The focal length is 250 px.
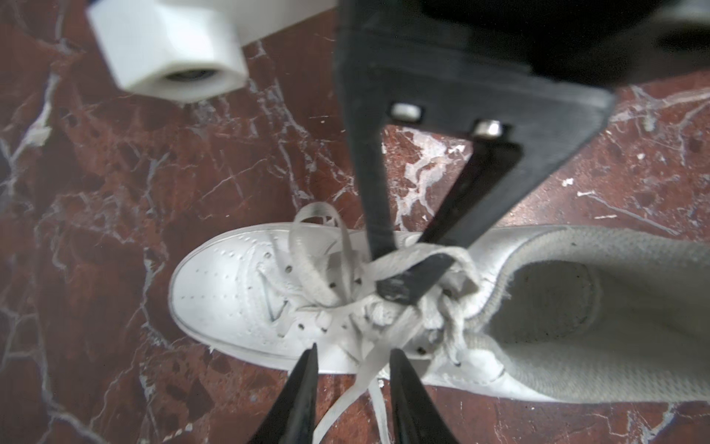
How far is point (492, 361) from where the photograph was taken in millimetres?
91

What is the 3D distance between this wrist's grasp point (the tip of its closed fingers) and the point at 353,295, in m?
0.028

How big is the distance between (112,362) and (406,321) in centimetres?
26.1

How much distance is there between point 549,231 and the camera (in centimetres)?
10.8

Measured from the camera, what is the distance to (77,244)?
218mm

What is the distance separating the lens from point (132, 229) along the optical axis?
0.704 feet

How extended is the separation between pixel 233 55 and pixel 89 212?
0.793 feet

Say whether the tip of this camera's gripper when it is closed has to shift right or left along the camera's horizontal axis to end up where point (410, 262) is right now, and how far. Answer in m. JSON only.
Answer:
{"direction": "right", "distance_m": 0.020}

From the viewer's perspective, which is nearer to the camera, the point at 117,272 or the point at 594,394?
the point at 594,394

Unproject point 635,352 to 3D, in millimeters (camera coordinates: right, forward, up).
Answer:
(119, 105, -52)

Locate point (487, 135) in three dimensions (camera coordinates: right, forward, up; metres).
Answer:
(0.034, 0.063, 0.020)

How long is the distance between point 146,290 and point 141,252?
0.030 metres

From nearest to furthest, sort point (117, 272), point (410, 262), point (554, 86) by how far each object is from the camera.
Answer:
point (554, 86) < point (410, 262) < point (117, 272)

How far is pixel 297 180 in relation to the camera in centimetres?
20.6

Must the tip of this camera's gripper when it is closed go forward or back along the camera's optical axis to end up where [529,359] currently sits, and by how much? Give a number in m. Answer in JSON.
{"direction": "forward", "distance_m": 0.018}

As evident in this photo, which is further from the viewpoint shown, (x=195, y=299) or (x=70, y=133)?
(x=70, y=133)

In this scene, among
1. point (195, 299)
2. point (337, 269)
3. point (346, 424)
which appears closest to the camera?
point (337, 269)

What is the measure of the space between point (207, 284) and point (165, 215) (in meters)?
0.106

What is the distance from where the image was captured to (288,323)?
13.3cm

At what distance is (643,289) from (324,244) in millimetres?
151

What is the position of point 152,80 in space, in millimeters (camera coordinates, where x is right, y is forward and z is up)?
(-59, 74, 39)

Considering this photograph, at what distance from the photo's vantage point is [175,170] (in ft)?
0.705

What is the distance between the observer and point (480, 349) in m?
0.088

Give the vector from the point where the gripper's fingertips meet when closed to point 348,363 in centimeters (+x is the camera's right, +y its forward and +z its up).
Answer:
(-0.2, 5.0, -2.6)

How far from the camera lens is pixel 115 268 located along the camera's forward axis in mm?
214

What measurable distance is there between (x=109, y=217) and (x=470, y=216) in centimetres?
28.6

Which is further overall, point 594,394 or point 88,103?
point 88,103
